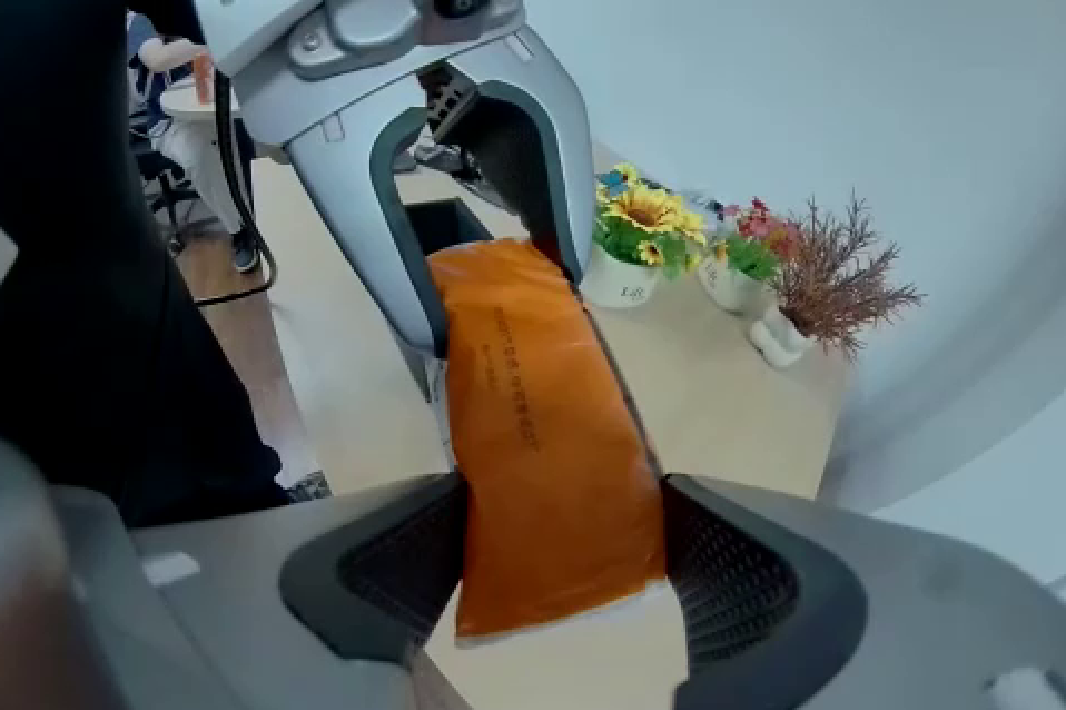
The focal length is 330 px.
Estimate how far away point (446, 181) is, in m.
0.602
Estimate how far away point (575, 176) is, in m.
0.145
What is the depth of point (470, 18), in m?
0.093
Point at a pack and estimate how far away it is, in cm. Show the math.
Location: (541, 452)
Edge pixels: (450, 445), (641, 431)
Size in pixels = √((641 - 450)² + (445 - 431)²) = 192 px
True size ≈ 5.7 cm
Distance = focal length · true size / size in pixels = 330 · 5.7 / 192 = 9.8 cm
